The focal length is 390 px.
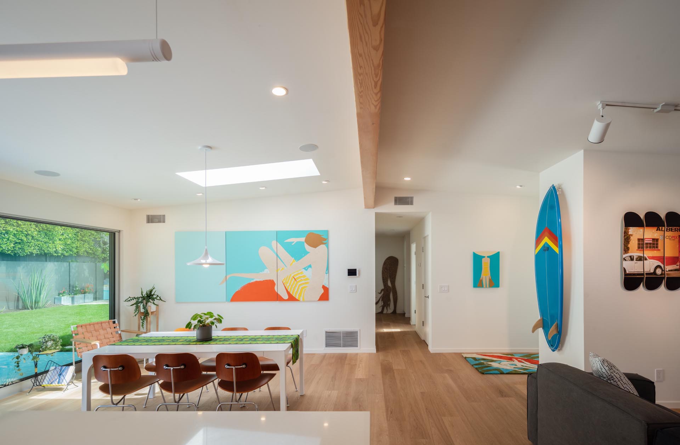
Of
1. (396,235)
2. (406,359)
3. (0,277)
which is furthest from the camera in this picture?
(396,235)

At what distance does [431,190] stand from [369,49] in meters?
5.16

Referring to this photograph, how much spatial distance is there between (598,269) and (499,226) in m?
2.80

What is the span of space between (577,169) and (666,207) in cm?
93

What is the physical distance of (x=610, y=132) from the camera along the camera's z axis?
3.36 meters

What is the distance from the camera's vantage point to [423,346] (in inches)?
275

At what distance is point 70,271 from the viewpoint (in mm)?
5590

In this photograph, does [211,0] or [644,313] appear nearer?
[211,0]

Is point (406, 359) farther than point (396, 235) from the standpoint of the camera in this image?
No

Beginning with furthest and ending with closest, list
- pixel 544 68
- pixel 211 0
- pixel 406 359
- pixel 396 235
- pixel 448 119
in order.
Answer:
pixel 396 235, pixel 406 359, pixel 448 119, pixel 544 68, pixel 211 0

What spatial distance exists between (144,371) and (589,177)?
6014 mm

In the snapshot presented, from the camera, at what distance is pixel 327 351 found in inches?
258

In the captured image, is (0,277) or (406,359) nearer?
(0,277)

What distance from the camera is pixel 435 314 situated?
6.53 meters

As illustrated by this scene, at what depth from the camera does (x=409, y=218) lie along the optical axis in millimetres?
7629

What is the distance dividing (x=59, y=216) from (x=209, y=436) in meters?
5.20

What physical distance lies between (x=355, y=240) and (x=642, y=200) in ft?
13.0

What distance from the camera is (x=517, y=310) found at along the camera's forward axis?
647cm

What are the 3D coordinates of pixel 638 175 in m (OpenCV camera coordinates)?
(2.95, -0.46, 3.87)

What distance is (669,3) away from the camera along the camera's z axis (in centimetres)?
181

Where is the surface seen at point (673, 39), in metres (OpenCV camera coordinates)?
(1.77, -0.97, 2.08)

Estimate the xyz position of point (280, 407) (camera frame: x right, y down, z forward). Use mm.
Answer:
(-548, 1712, 3617)

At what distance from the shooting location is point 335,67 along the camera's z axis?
2.61 metres
